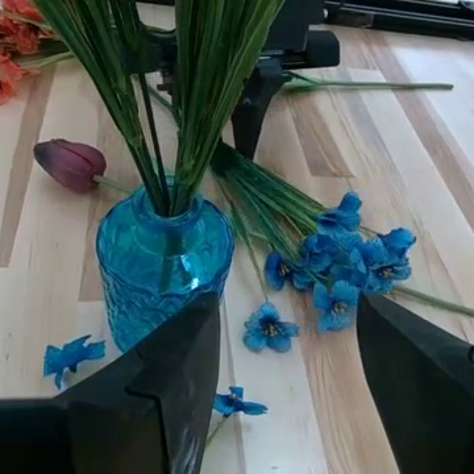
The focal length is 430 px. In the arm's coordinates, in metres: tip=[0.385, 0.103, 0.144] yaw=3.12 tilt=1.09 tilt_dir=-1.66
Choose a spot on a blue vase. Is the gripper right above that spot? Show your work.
Blue vase: pixel (159, 263)
Spot straight below the gripper: (230, 464)
Offset right in the image ≈ -0.043 m
Offset up in the image ≈ 0.058 m
Image right, in the arm's axes = (cos(yaw), sin(yaw)) = (cos(3.12), sin(3.12)) = (-1.000, 0.022)
Image up, in the arm's axes = (-sin(yaw), cos(yaw)) = (-0.022, -1.000)
Move = offset right × image right + offset up × image up = -0.043 × (-1.000, 0.022) + 0.058 × (-0.022, -1.000) = (0.042, -0.059) m
New position = tip + move = (0.385, 0.103) + (0.042, -0.059) = (0.427, 0.044) m
Length of the move = √(0.042² + (-0.059)²) = 0.072 m
Lined up (within 0.02 m)? 0.072 ≥ 0.02, so no
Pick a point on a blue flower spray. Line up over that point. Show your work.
Blue flower spray: pixel (344, 263)
Spot straight below the gripper: (230, 464)
Offset right in the image ≈ 0.068 m
Offset up in the image ≈ 0.119 m
Image right, in the arm's axes = (cos(yaw), sin(yaw)) = (cos(3.12), sin(3.12)) = (-1.000, 0.022)
Image up, in the arm's axes = (-sin(yaw), cos(yaw)) = (-0.022, -1.000)
Move = offset right × image right + offset up × image up = 0.068 × (-1.000, 0.022) + 0.119 × (-0.022, -1.000) = (-0.071, -0.118) m
New position = tip + move = (0.385, 0.103) + (-0.071, -0.118) = (0.314, -0.015) m
Length of the move = √((-0.071)² + (-0.118)²) = 0.138 m
Lined up before moving (within 0.02 m)? 0.138 ≥ 0.02, so no
